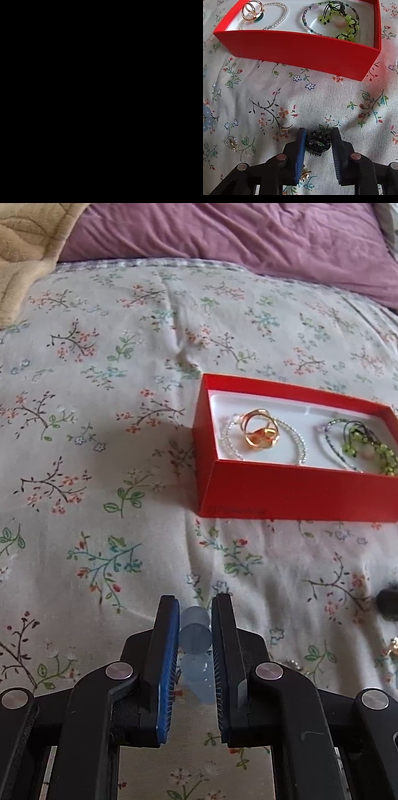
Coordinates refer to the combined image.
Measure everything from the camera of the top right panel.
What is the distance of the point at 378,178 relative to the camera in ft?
0.187

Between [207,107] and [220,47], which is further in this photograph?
[220,47]

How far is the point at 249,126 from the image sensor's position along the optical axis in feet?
0.455

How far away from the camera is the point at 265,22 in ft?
0.447

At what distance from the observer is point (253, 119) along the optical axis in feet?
0.455

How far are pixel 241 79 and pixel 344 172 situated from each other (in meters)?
0.151

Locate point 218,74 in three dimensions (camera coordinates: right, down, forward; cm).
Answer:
(-12.2, -3.4, 16.5)

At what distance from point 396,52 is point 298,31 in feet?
0.402

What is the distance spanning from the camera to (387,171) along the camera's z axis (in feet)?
0.190

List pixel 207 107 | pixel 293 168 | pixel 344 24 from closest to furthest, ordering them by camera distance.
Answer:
pixel 293 168
pixel 344 24
pixel 207 107

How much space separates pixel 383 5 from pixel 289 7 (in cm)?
15.8

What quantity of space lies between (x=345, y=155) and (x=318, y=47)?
8.5 centimetres

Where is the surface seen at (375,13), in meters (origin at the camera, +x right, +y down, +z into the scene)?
(0.075, -0.089, 0.101)

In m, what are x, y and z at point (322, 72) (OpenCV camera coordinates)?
(0.023, -0.028, 0.141)

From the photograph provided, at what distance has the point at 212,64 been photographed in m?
0.172

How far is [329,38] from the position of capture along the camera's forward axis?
0.289ft

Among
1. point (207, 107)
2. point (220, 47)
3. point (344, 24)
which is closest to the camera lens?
point (344, 24)

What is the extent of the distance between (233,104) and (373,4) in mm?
209

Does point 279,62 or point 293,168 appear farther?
point 279,62

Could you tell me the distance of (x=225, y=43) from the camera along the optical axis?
14.1 cm

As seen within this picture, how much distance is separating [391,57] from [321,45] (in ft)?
0.318

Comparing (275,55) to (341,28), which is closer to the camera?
(341,28)

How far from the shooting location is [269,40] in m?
0.114
